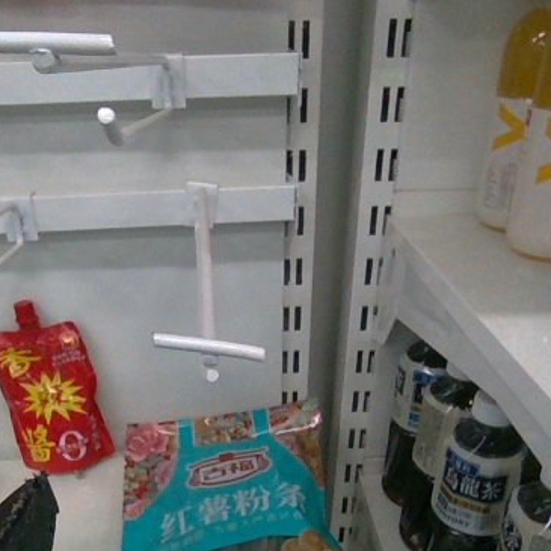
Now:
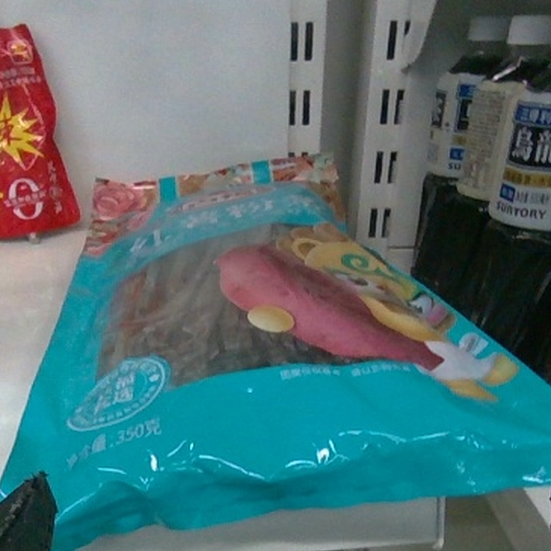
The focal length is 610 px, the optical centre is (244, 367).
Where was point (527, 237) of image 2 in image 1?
[456, 535]
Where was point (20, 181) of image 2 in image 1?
[68, 433]
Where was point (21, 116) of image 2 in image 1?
[69, 383]
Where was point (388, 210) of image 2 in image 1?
[364, 430]
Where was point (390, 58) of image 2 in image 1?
[362, 329]
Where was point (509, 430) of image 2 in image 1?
out of view
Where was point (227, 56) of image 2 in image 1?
[232, 333]
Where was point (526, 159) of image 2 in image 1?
[454, 488]
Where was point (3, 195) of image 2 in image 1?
[55, 444]
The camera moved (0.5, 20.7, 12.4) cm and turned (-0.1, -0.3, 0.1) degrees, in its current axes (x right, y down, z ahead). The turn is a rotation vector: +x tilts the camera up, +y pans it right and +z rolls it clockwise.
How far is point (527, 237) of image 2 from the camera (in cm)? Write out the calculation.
Match in image 1: (456, 535)
Lens distortion: small
Corrected for the turn = (456, 535) rotated by (0.1, 0.3, -0.1) degrees = (460, 534)
Shift in y = 534 − 237 = 297 px
Pixels from centre = 534 − 367 = 167 px
Depth = (focal length × move down − pixels from centre × move ahead) / shift = (610 × 20.7 − 167 × 12.4) / 297 = (12627 − 2070.8) / 297 = 10556.2 / 297 = 35.5 cm
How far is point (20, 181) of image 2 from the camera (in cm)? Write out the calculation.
Match in image 1: (68, 433)
Lens distortion: small
Corrected for the turn = (68, 433) rotated by (0.1, 0.3, -0.1) degrees = (72, 432)
Shift in y = 432 − 181 = 251 px
Pixels from centre = 432 − 367 = 65 px
Depth = (focal length × move down − pixels from centre × move ahead) / shift = (610 × 20.7 − 65 × 12.4) / 251 = (12627 − 806) / 251 = 11821 / 251 = 47.1 cm
